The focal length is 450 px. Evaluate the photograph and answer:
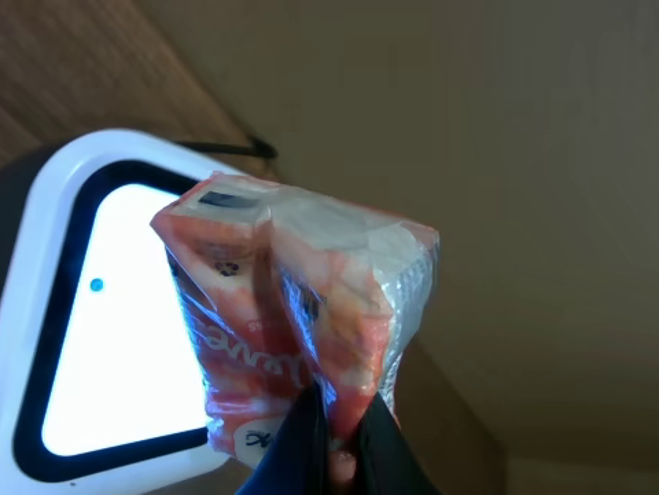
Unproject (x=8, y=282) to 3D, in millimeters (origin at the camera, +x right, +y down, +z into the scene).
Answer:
(-74, 8, 104)

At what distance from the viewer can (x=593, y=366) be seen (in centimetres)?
41.4

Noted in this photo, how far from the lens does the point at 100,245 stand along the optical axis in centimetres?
11.7

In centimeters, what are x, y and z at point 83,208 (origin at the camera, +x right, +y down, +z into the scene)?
(-6.2, -1.0, 11.2)

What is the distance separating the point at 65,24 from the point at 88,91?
1.19 inches

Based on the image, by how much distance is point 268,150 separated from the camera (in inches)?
11.85

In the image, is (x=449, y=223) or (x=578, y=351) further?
(x=578, y=351)

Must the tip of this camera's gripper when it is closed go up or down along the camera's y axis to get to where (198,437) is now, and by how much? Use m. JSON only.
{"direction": "down", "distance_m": 0.032}

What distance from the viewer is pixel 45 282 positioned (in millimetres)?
109

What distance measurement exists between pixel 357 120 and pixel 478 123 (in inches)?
2.69

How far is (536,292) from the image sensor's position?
0.352 meters

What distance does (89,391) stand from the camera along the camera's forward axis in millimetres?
122

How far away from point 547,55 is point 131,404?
21.9 centimetres

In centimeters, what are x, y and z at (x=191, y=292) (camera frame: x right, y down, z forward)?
(-3.1, 1.0, 10.1)

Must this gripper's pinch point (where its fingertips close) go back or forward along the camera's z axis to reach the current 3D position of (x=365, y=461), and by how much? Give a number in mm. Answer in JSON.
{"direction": "back", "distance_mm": 28}

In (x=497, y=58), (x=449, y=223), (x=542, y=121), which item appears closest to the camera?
(x=497, y=58)

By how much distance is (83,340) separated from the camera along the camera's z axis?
118 mm

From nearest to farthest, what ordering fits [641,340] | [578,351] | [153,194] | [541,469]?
[153,194]
[641,340]
[578,351]
[541,469]

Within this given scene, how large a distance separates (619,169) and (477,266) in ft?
0.425

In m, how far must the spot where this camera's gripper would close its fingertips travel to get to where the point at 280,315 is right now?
0.024

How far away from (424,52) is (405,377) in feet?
1.062

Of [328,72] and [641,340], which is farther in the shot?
[641,340]

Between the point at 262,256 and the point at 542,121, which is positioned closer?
the point at 262,256

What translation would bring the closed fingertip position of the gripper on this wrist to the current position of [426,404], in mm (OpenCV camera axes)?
(103, 136, 386)

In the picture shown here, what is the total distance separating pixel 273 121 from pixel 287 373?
0.684ft

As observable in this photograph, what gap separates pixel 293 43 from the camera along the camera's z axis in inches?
9.13

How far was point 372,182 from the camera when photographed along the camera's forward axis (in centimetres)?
30.1
